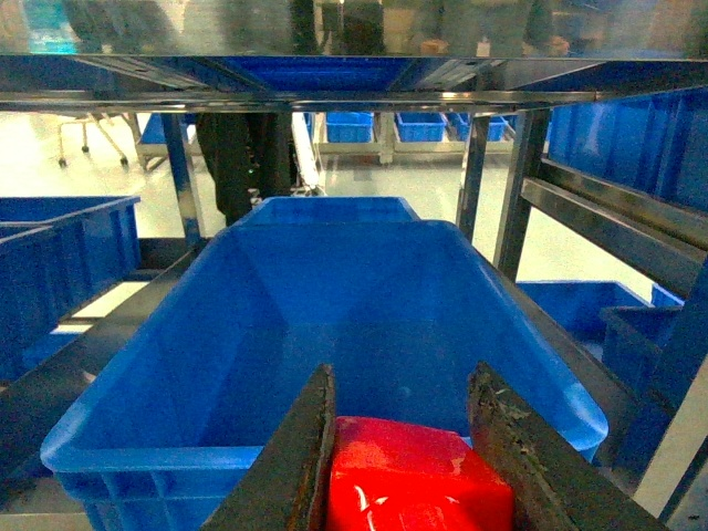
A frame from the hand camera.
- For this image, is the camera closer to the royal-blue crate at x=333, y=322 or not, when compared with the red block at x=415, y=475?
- No
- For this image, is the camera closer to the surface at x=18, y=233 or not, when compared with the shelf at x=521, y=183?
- Yes
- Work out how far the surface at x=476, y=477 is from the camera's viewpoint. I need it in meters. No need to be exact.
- 0.08 meters
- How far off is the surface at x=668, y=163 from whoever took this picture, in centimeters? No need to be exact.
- 62 centimeters
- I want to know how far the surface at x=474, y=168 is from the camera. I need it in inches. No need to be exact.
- 40 inches
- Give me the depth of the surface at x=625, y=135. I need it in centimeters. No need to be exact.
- 75 centimeters
